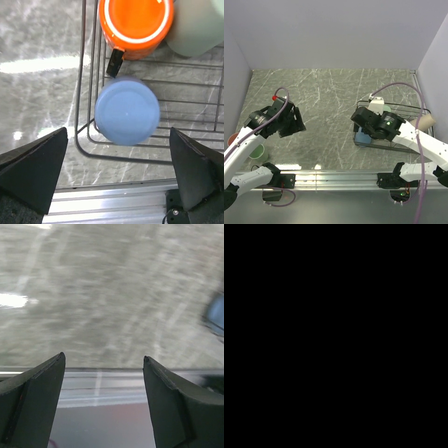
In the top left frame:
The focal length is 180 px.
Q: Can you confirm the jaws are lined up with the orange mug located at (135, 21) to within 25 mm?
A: No
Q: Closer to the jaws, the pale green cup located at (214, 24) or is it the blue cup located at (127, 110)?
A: blue cup
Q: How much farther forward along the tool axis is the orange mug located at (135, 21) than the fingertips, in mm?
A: 121
